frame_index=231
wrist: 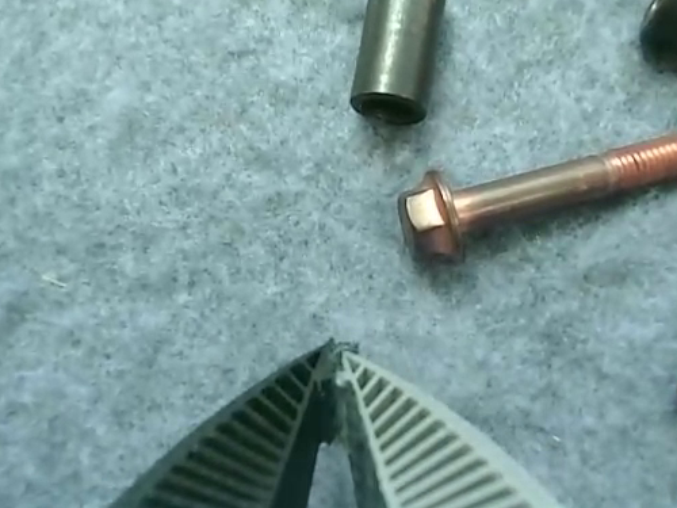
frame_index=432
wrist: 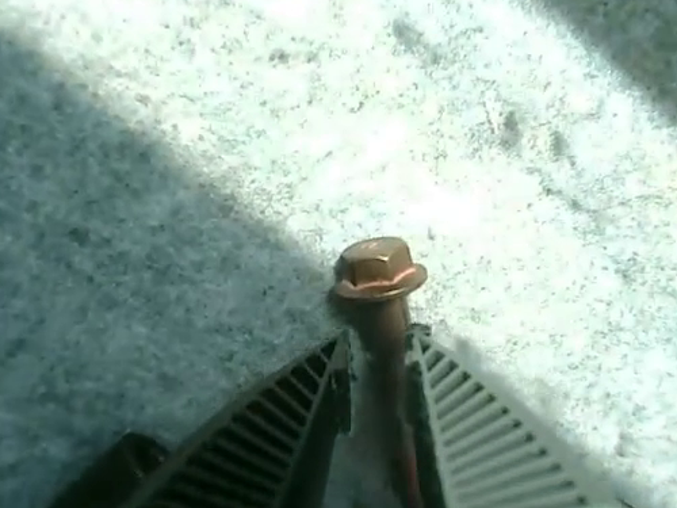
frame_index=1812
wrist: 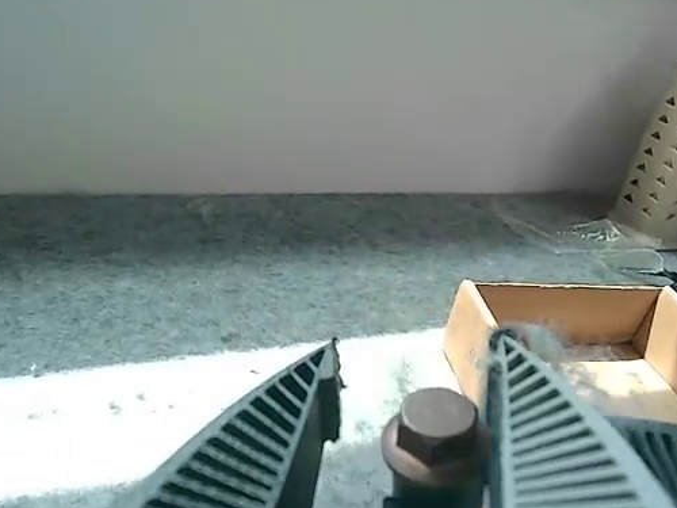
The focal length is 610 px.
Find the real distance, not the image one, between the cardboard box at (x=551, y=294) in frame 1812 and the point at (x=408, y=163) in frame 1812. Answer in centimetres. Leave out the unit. 22.0
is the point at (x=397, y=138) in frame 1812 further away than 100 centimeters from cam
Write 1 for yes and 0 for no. 0
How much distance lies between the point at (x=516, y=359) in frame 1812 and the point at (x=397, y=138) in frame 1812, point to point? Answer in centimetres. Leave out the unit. 43.7
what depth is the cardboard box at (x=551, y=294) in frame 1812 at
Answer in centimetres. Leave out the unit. 37.1
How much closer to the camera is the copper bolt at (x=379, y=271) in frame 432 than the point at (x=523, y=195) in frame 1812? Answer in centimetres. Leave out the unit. 48.0
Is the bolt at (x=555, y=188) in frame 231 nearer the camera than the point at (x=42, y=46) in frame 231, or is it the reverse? bolt at (x=555, y=188) in frame 231
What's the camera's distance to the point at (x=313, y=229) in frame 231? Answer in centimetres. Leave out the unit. 14.4
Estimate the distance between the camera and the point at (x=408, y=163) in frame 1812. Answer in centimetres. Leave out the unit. 55.0
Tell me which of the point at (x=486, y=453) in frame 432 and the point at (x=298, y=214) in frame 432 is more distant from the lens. point at (x=298, y=214) in frame 432
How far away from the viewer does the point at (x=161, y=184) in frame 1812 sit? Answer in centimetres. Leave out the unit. 48.1
